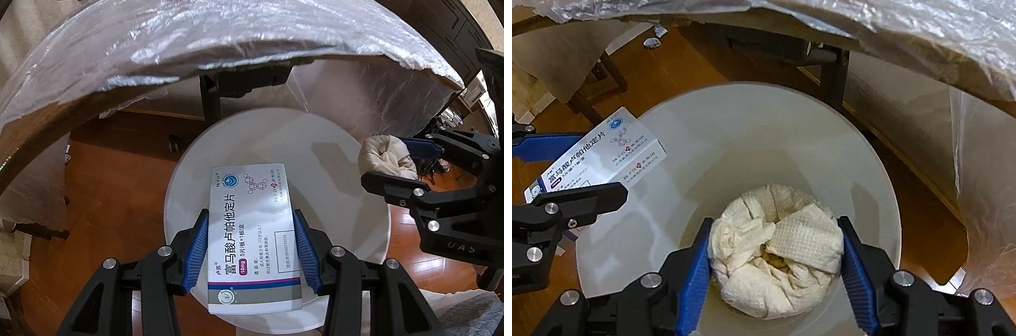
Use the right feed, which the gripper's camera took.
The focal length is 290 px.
The crumpled paper towel near 777,253 has a width of 4.9 cm.
Looking through the camera, the crumpled paper towel near 777,253 is about 9.8 cm away.
